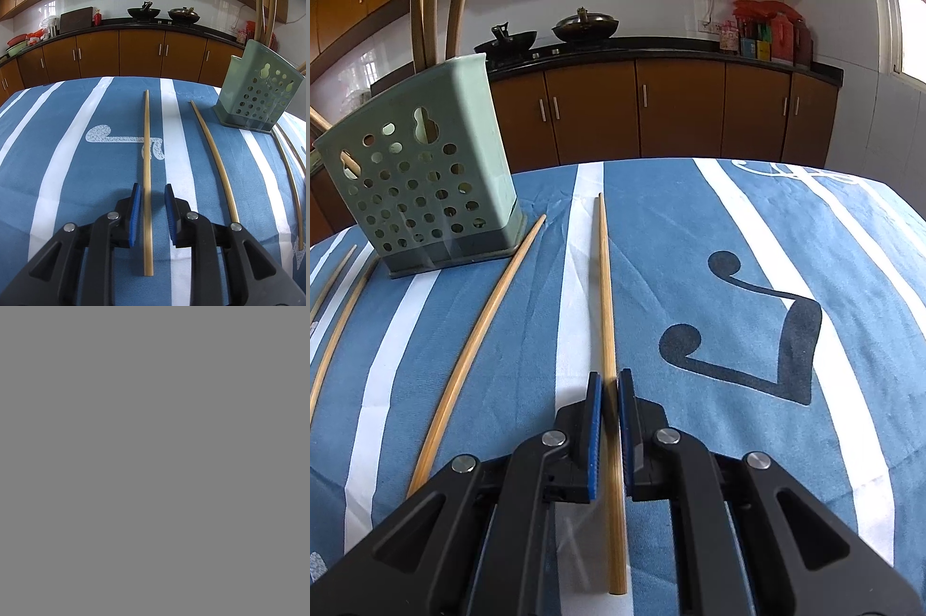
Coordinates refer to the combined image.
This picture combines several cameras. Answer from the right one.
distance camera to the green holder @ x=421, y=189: 5.8 in
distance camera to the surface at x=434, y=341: 6.0 in
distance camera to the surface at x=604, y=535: 3.5 in
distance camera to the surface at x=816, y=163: 50.7 in
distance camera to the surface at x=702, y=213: 8.8 in
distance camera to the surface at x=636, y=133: 45.4 in
